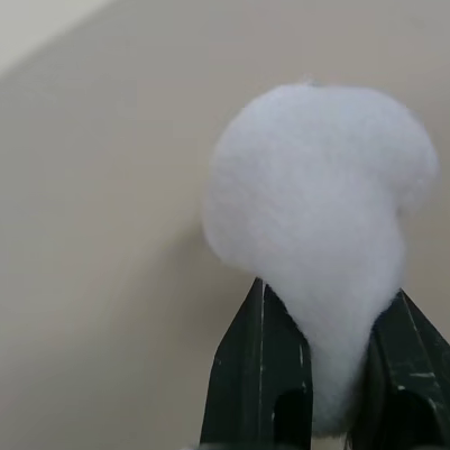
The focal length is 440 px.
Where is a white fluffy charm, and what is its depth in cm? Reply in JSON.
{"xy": [319, 166], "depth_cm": 7.0}
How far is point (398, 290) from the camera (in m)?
0.071
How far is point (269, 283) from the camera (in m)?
0.069
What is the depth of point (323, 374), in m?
0.066
